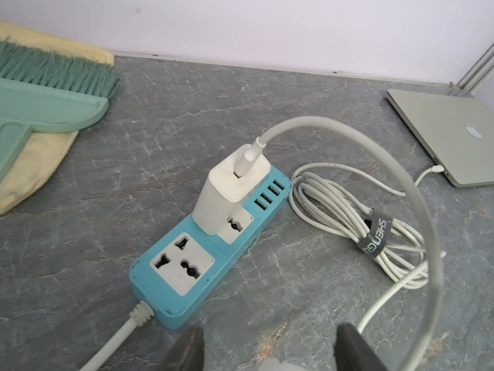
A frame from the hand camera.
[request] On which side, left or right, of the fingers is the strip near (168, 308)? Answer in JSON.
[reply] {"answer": "left"}
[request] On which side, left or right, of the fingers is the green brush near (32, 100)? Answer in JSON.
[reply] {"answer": "left"}
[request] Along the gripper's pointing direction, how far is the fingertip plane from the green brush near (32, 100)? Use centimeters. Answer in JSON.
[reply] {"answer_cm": 19.5}
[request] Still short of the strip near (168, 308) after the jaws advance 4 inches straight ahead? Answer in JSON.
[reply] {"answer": false}
